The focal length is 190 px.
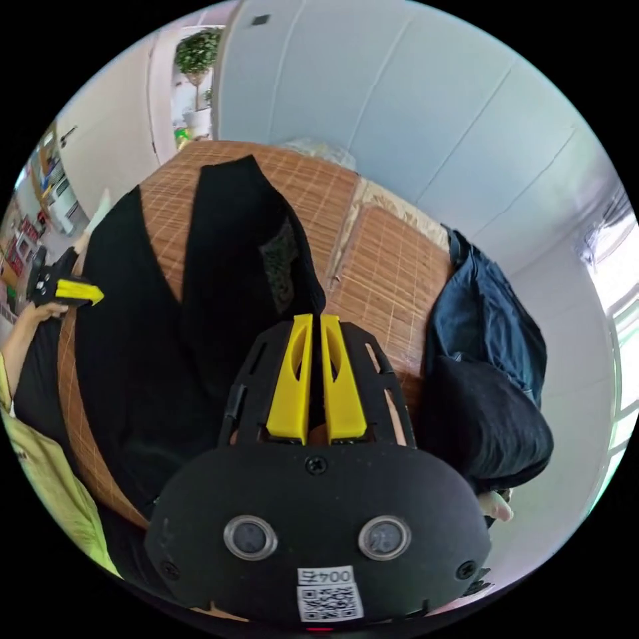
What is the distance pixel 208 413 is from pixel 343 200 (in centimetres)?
64.2

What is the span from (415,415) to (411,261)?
0.420 m

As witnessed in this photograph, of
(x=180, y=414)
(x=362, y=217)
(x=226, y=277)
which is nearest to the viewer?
(x=180, y=414)

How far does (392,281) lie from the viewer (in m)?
0.456

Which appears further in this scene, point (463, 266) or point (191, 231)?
point (463, 266)

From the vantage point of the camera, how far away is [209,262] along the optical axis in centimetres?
34.3

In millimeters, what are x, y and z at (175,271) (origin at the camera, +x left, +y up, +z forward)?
(314, 114, 321)

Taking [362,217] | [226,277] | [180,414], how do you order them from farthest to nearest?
[362,217], [226,277], [180,414]

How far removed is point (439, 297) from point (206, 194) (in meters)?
0.750

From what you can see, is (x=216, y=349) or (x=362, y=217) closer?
(x=216, y=349)

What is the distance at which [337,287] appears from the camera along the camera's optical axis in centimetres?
40.2

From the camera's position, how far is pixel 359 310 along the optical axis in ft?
1.311

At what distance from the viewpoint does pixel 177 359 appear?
270 millimetres

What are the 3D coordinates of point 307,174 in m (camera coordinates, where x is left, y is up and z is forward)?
(0.045, 0.506, 0.508)

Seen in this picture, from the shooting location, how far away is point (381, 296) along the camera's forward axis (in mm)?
429

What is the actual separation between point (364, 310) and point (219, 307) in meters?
0.298

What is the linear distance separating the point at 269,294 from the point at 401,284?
1.093ft

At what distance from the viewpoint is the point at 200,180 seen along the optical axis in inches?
16.06

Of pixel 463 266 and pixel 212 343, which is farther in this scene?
pixel 463 266

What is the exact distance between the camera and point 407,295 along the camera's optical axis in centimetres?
45.7

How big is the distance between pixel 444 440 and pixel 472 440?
0.224ft

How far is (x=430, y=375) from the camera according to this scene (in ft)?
1.234

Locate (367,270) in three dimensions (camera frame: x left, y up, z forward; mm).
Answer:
(-113, 134, 442)
